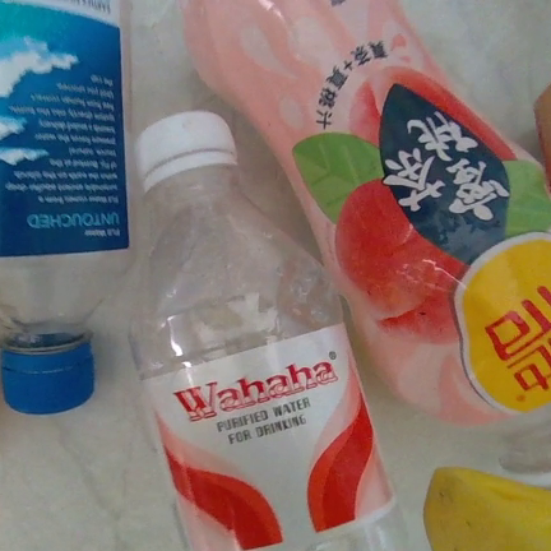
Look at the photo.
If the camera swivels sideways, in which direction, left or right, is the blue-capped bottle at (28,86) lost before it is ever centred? right
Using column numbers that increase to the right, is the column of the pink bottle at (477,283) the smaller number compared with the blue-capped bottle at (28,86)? no
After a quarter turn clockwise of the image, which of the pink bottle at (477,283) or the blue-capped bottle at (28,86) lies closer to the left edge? the pink bottle
